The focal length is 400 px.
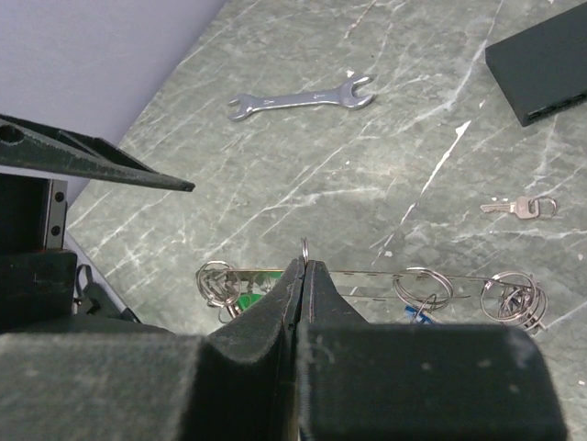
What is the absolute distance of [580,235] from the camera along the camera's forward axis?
13.64 inches

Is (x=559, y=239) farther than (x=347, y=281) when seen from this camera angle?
No

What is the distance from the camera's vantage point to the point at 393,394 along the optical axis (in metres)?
0.03

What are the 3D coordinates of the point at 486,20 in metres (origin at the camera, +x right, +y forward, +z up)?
(0.237, 0.467, 0.245)

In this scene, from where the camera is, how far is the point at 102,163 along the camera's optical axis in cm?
19.9

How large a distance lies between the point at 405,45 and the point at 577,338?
0.39 m

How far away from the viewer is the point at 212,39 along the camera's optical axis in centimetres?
69.3

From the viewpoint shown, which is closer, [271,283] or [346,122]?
[271,283]

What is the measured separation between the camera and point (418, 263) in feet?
1.33

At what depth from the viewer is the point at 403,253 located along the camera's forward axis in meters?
0.42

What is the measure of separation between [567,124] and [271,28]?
0.45 m

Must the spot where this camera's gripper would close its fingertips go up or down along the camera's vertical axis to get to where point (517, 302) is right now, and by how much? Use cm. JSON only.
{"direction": "down", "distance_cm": 5.8}

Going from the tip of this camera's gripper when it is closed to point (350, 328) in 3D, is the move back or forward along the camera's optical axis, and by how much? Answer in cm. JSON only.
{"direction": "back", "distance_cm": 11.5}

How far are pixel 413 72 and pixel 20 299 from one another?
45.9 cm

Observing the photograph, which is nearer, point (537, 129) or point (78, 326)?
point (78, 326)

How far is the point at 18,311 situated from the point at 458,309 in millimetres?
343

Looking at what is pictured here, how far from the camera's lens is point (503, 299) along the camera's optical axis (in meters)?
0.36

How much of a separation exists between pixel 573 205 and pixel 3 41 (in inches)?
28.30

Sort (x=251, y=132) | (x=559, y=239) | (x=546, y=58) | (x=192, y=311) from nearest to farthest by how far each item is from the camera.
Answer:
(x=559, y=239), (x=546, y=58), (x=192, y=311), (x=251, y=132)

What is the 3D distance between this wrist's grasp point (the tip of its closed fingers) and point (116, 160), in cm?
14.9

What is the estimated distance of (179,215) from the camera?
58.2cm

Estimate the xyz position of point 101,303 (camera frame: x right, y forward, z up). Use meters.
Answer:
(-0.266, 0.574, -0.116)

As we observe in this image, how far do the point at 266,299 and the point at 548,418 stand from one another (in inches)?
3.13

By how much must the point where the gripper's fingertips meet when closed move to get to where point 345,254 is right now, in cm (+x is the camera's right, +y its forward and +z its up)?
(5.3, 29.6, -2.1)

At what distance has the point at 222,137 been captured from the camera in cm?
59.7

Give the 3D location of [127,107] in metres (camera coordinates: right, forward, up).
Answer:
(-0.287, 0.715, 0.196)

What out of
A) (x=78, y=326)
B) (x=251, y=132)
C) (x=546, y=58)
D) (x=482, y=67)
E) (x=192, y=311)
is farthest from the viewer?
(x=251, y=132)
